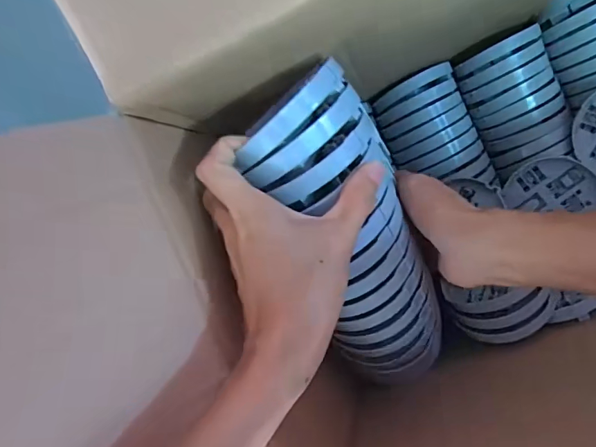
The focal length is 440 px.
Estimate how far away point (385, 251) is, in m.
0.287
